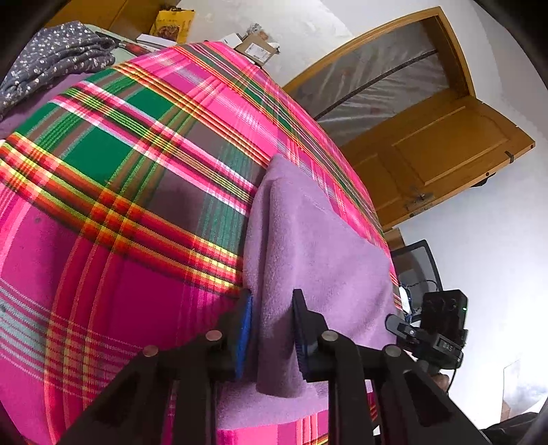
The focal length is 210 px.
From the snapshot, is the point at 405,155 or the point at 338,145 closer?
the point at 405,155

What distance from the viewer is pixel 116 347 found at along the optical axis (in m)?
0.062

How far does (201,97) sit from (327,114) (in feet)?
5.287

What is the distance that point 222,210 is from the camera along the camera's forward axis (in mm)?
142

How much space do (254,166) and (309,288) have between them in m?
0.125

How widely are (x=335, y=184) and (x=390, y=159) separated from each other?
1.137 m

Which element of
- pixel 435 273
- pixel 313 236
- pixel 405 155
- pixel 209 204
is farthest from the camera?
pixel 405 155

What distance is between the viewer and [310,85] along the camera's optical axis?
1225mm

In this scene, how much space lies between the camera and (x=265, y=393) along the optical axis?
0.092m

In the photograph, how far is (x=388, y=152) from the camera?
1.224 meters

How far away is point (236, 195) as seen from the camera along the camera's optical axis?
0.159 m

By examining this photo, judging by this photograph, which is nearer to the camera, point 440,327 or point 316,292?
point 316,292

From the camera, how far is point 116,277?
0.075 metres

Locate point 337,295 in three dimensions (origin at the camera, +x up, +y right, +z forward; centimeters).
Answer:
(-4.5, 5.2, 16.0)

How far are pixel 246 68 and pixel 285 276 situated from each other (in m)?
0.461

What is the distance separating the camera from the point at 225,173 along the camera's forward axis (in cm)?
15.9

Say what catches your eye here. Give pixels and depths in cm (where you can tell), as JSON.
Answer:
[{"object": "wooden door", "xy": [427, 154], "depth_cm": 95.1}, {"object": "folded purple fleece garment", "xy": [318, 246]}, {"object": "pink plaid cloth", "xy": [120, 191], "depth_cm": 8.9}, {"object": "grey dotted garment", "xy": [51, 58]}]

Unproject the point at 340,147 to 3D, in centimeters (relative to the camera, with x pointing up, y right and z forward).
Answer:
(82.4, 61.0, 167.5)
